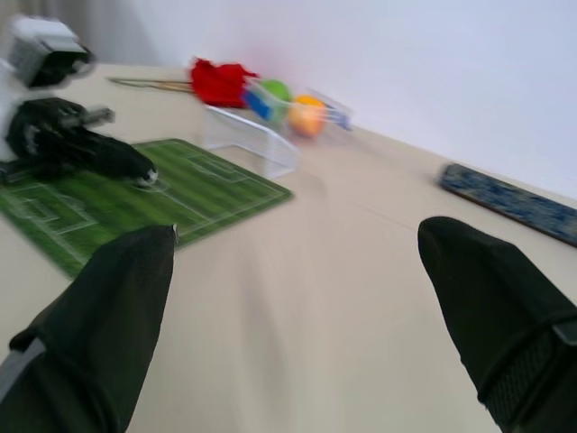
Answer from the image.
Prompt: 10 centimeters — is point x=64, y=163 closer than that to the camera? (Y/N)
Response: N.

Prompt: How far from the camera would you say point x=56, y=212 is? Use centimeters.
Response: 27.1 centimeters.

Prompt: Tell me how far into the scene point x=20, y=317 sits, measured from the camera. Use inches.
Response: 7.3 inches.

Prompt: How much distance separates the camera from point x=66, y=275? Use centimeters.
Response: 21.8 centimeters.

